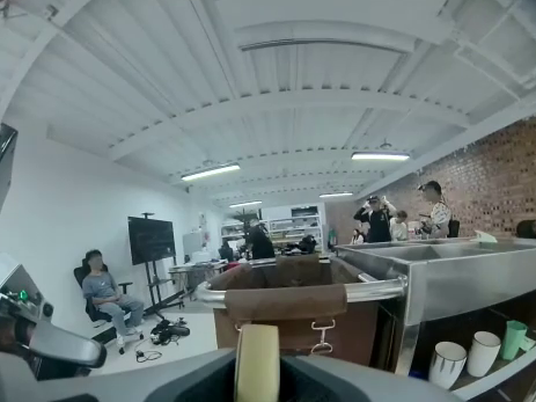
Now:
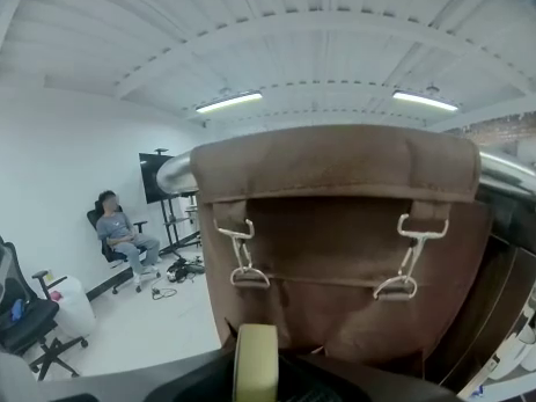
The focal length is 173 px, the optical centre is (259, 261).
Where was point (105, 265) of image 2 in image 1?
[89, 324]
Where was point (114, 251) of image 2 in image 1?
[98, 311]
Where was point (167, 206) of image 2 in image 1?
[151, 268]
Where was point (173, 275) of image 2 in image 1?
[156, 337]
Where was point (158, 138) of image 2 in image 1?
[145, 202]
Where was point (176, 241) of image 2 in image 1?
[158, 302]
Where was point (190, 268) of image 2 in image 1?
[174, 330]
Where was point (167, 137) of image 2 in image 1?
[153, 201]
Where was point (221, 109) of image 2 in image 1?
[204, 178]
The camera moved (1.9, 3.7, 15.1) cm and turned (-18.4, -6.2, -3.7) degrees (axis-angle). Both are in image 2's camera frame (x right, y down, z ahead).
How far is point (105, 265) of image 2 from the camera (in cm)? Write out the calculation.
Match in image 1: (89, 324)
Lens distortion: too large to triangulate
Depth ≈ 227.5 cm
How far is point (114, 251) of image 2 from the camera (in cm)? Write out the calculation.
Match in image 1: (98, 311)
Lens distortion: too large to triangulate
Depth ≈ 205.4 cm
